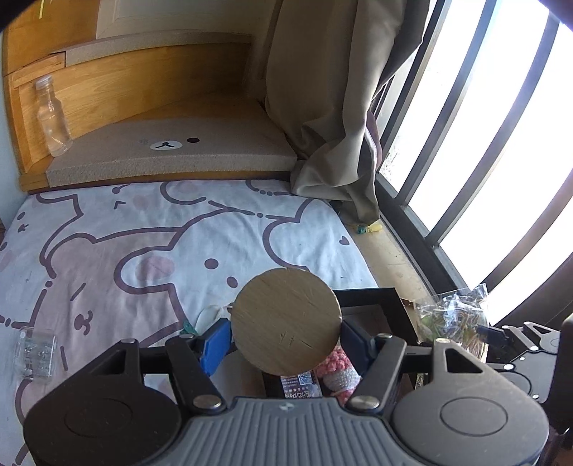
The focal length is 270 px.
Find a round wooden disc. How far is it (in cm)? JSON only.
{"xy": [285, 316], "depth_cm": 14.9}
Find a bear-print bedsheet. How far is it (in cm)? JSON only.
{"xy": [108, 264], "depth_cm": 33.6}
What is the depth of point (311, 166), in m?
0.55
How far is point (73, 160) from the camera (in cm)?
38.6
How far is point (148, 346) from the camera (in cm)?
28.2
